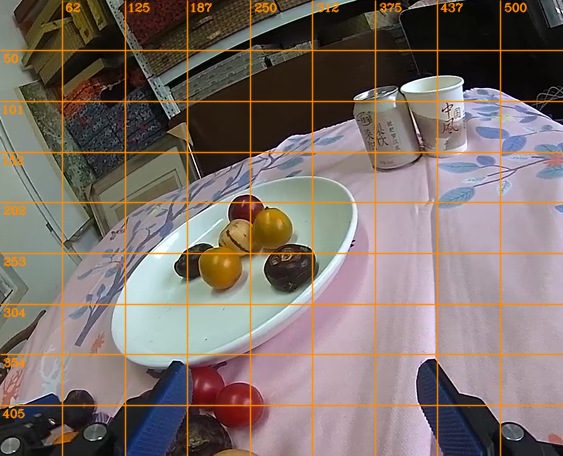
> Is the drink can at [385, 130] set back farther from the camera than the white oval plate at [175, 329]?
Yes
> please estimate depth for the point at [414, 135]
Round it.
That's 35 cm.
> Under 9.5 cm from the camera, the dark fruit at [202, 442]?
No
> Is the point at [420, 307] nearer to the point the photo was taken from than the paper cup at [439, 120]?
Yes
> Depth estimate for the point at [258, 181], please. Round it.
51 cm from the camera.
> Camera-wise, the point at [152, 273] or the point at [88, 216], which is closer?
The point at [152, 273] is in front.
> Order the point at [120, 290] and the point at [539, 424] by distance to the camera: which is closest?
It looks like the point at [539, 424] is nearer.
